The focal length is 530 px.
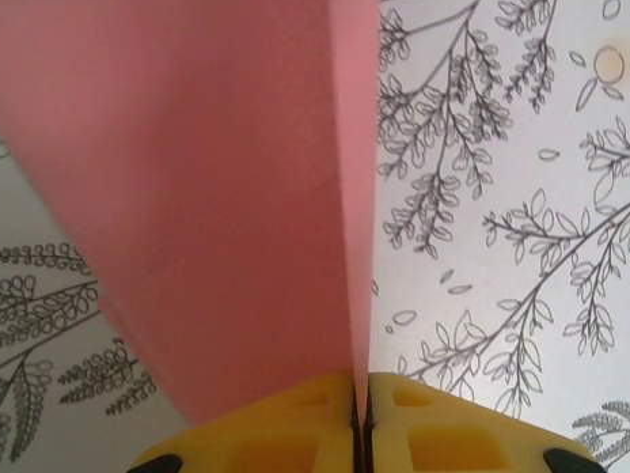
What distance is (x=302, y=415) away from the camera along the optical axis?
0.248 feet

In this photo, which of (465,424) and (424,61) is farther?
(424,61)

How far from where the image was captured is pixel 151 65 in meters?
0.093

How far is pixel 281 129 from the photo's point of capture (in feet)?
0.323

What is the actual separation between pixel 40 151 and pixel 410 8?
0.076m

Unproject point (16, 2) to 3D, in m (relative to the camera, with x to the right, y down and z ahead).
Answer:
(-0.050, -0.039, 0.088)

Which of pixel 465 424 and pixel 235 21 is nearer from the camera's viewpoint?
pixel 465 424

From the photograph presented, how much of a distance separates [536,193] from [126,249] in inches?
3.46

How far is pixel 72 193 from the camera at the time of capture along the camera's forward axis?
9.4 cm

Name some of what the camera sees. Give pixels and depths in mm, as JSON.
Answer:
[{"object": "paper plane", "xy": [185, 146], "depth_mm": 96}]

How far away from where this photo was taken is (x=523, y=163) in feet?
0.382

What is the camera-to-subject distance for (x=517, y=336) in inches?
4.72

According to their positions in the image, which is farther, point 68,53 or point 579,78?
point 579,78

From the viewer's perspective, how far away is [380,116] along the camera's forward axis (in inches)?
4.22

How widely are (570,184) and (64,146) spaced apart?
0.351 ft

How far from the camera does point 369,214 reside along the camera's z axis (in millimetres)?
108

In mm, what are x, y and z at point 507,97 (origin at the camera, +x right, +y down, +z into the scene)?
(43, -31, 114)
